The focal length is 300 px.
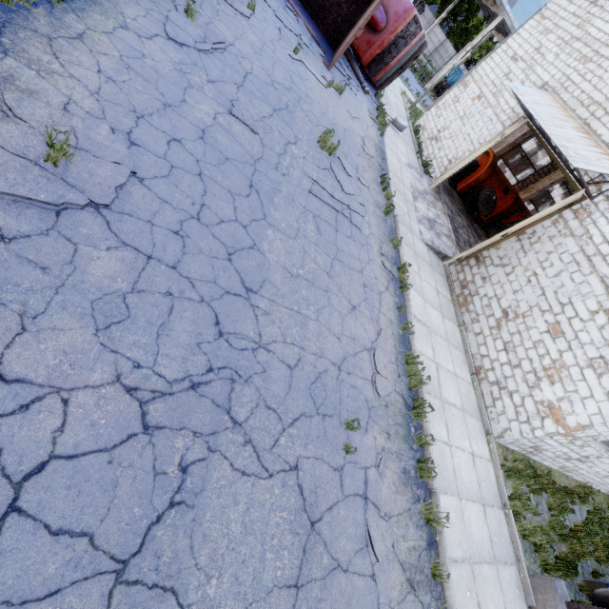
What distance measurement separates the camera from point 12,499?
2.34 meters

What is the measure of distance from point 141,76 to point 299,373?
221 inches

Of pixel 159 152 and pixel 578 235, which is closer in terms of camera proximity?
pixel 159 152

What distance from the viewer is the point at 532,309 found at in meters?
9.03

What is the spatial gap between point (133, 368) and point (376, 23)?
17.5 meters

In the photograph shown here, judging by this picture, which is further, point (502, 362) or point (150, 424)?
point (502, 362)

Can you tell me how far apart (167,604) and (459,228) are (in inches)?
606

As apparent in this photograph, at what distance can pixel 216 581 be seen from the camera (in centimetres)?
297

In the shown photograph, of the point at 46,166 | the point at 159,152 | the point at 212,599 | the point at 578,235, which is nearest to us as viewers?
the point at 212,599

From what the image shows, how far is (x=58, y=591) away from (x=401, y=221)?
1106 cm

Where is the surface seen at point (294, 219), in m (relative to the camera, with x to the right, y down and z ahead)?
(-0.21, -1.79, 6.39)

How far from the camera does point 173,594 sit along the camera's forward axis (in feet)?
8.95

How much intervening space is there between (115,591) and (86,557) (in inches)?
14.9

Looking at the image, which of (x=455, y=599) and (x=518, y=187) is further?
(x=518, y=187)

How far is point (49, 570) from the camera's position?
91.2 inches

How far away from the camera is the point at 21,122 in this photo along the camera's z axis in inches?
140

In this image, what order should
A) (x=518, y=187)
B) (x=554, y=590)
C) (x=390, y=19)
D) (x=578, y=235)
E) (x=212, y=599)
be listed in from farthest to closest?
(x=518, y=187), (x=390, y=19), (x=578, y=235), (x=554, y=590), (x=212, y=599)

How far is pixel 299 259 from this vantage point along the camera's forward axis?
5.94m

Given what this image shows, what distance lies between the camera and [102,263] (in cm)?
349

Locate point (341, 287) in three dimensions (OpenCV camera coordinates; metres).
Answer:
(0.78, -0.35, 6.48)

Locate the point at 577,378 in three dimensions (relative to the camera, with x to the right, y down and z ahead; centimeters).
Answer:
(676, 183, 755)

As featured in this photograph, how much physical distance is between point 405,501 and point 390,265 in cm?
557

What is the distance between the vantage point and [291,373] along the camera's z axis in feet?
15.3
